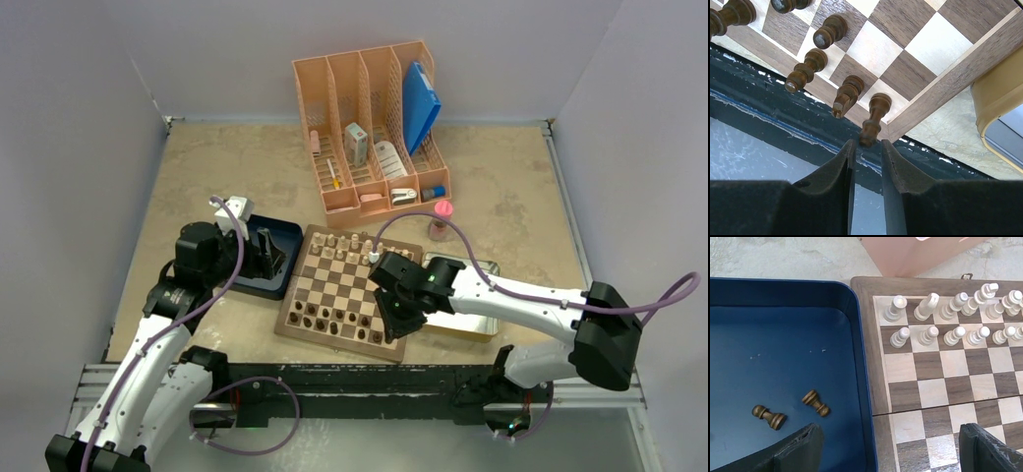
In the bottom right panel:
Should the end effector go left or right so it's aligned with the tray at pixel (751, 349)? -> left
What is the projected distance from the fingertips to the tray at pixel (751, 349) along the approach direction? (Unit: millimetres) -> 127
